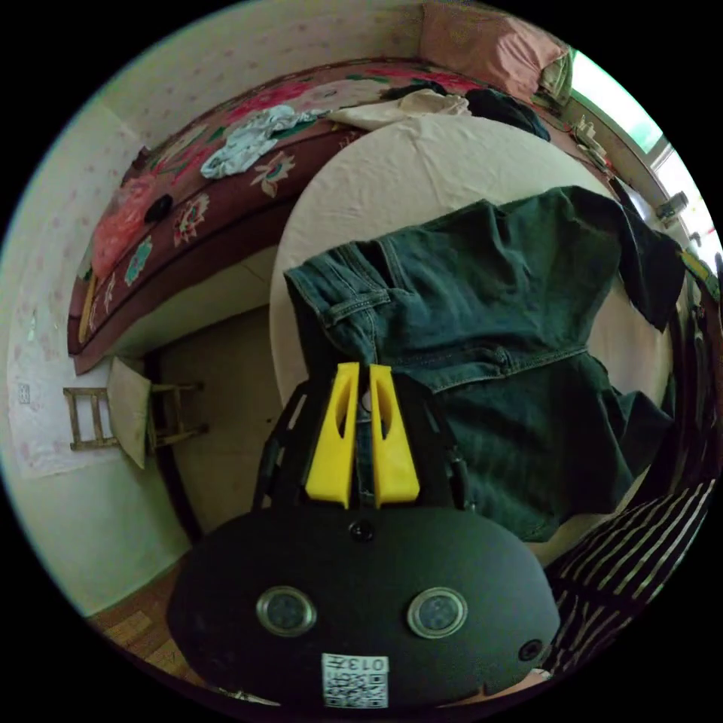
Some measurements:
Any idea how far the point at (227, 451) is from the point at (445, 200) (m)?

Close to 1.786 metres.

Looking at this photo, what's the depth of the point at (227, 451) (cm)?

The camera is 129.7 centimetres from the point at (227, 451).

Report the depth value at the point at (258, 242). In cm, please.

That's 56.7 centimetres.

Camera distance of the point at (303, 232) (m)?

0.323 metres.

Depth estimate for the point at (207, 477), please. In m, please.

I'd say 1.301 metres.

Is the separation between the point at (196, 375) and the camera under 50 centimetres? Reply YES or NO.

NO

